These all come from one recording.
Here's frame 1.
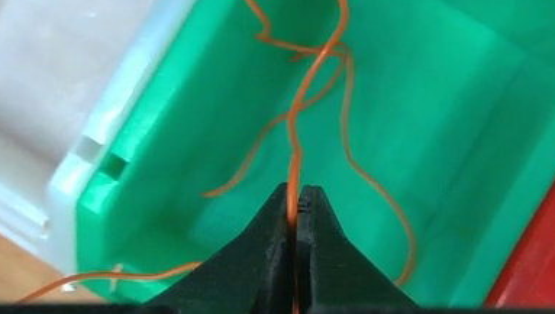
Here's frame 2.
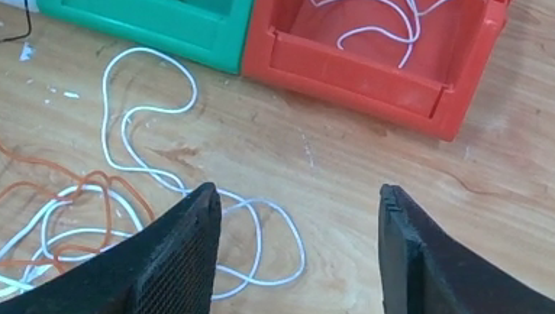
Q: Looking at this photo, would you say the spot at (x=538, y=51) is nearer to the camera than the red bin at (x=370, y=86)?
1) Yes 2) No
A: 2) No
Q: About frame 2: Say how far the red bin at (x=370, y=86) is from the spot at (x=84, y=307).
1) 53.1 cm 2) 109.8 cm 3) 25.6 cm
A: 3) 25.6 cm
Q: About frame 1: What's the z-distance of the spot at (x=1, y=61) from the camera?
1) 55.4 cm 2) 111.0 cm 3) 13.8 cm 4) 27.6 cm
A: 4) 27.6 cm
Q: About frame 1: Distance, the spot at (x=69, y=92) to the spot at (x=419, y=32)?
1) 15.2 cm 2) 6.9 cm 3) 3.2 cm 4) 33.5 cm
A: 1) 15.2 cm
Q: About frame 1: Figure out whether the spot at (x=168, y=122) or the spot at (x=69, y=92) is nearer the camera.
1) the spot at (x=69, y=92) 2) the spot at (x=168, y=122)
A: 2) the spot at (x=168, y=122)
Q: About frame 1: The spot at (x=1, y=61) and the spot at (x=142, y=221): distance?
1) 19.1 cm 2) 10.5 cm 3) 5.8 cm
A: 2) 10.5 cm
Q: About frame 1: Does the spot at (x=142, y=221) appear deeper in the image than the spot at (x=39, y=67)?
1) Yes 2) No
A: 2) No
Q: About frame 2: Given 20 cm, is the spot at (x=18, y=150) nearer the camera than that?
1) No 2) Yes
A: 1) No
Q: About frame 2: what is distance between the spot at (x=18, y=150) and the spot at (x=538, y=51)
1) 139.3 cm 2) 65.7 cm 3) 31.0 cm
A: 3) 31.0 cm
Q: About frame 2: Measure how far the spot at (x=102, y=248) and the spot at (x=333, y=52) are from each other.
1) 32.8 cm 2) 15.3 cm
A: 2) 15.3 cm
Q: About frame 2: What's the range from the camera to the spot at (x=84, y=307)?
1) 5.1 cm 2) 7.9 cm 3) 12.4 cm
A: 2) 7.9 cm
